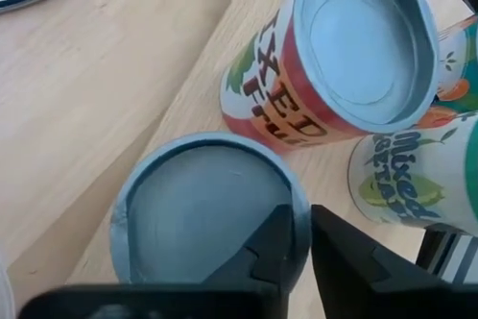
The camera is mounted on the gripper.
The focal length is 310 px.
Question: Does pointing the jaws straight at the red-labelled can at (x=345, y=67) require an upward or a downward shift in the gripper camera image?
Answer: Judging by the wrist camera, the tool tip reaches alignment with the red-labelled can at (x=345, y=67) by moving up.

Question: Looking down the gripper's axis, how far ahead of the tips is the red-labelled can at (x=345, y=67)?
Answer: Counting only the direction the gripper points, the red-labelled can at (x=345, y=67) is ahead of the jaw tips by 20 mm.

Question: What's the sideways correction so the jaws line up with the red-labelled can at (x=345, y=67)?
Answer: Taken left-right from the claw, the red-labelled can at (x=345, y=67) is located 17 mm right.

